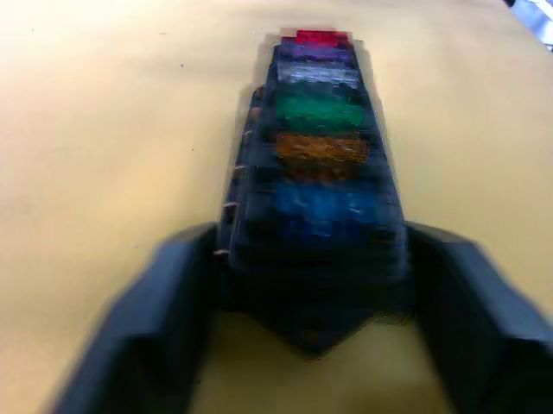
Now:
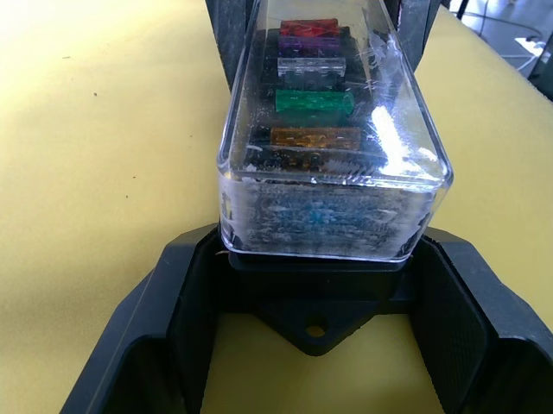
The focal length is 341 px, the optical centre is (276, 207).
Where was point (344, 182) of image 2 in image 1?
moved
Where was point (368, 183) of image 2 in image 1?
moved
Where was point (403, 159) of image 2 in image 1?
moved
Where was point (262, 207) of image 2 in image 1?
moved
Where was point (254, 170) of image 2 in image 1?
moved
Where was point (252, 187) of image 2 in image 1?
moved
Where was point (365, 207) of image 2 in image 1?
moved
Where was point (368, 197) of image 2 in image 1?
moved
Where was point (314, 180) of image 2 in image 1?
moved
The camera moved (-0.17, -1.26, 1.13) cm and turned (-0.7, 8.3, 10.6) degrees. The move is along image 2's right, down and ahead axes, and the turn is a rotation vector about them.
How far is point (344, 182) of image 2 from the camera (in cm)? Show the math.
Same point in image 1: it moved, so can't triangulate
Estimated depth ≈ 6.2 cm
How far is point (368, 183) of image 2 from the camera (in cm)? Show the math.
Same point in image 1: it moved, so can't triangulate
Estimated depth ≈ 6.3 cm
